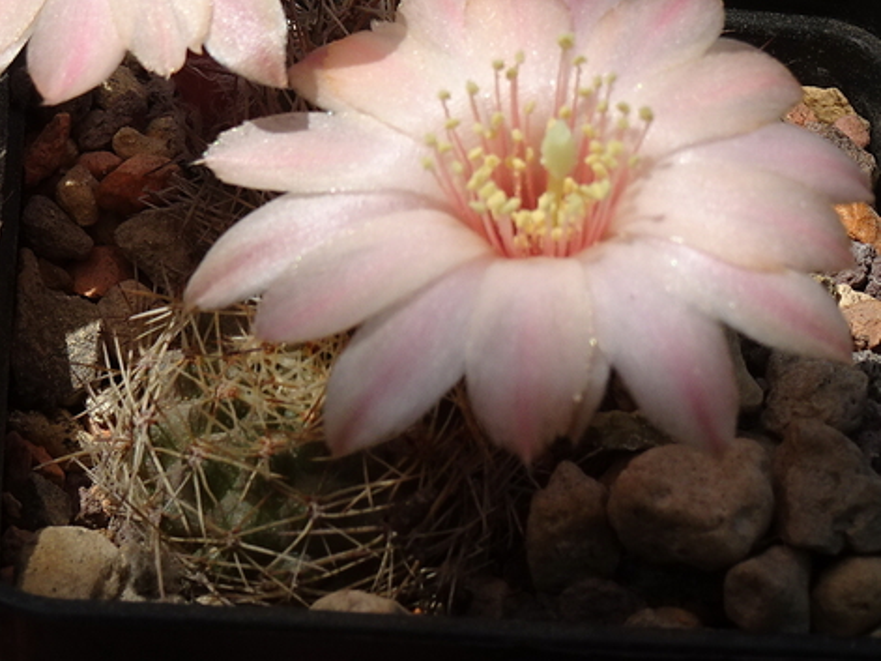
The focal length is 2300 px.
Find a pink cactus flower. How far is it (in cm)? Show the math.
Position in the image: (535, 212)
Opposite edges: (210, 251), (866, 195)
Span in pixels = sqrt((866 - 210)^2 + (251 - 195)^2) = 658 px
Real span: about 3.7 cm
Depth = focal length * real span / span in pixels = 2300 * 3.7 / 658 = 12.9 cm
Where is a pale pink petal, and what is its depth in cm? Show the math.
Position in the image: (737, 294)
Opposite edges: (599, 248), (848, 336)
Span in pixels = sqrt((848 - 599)^2 + (336 - 248)^2) = 264 px
Real span: about 1.4 cm
Depth = focal length * real span / span in pixels = 2300 * 1.4 / 264 = 12.2 cm
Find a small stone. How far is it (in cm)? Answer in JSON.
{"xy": [693, 504], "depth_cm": 13.2}
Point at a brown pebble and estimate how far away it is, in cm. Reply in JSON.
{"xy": [135, 182], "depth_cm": 15.7}
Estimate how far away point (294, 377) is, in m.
0.143
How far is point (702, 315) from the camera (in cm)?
12.4
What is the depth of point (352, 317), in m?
0.125
